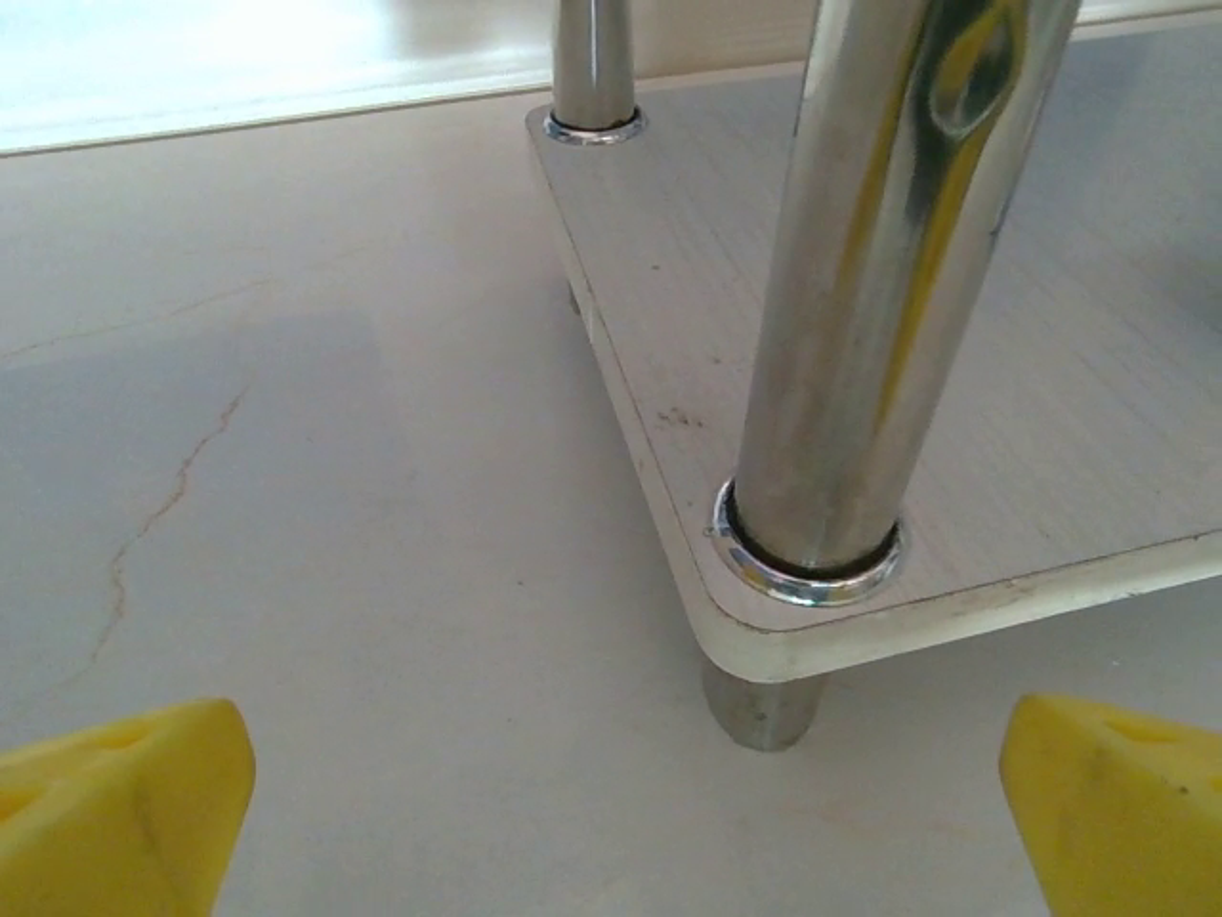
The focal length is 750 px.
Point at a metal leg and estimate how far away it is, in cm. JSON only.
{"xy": [766, 717], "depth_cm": 15.1}
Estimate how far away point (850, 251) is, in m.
0.075
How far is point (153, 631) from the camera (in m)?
0.184
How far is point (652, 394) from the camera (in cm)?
14.4
